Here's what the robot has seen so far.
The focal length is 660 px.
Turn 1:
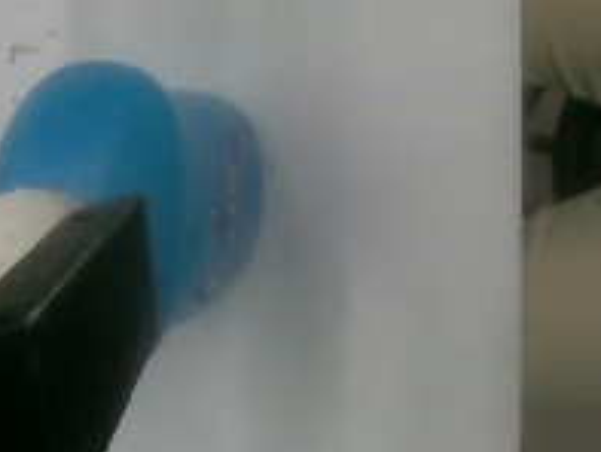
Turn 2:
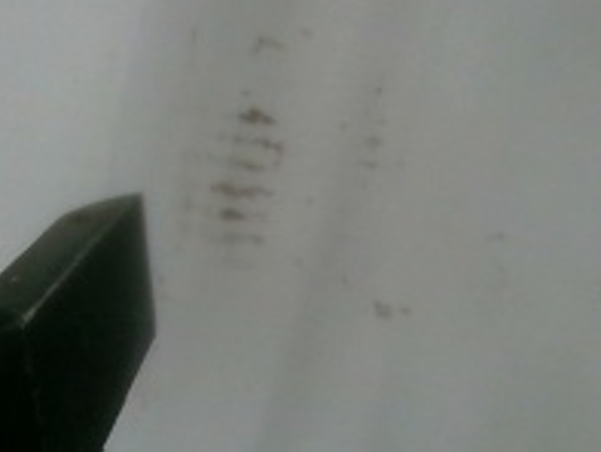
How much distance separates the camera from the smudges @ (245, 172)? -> approximately 30.0 cm
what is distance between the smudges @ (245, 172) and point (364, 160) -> approximately 5.4 cm
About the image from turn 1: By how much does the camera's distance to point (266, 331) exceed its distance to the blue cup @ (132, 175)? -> approximately 17.1 cm
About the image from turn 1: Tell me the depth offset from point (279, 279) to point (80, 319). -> approximately -24.6 cm
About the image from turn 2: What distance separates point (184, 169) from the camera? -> approximately 30.4 cm
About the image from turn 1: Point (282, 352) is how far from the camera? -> approximately 33.1 cm
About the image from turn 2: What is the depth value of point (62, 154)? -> approximately 31.2 cm
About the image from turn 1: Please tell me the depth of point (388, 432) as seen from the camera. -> approximately 33.2 cm
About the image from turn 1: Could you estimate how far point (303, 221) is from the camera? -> approximately 32.2 cm
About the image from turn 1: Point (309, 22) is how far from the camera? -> approximately 31.1 cm
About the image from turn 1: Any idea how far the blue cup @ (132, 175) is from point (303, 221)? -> approximately 16.9 cm
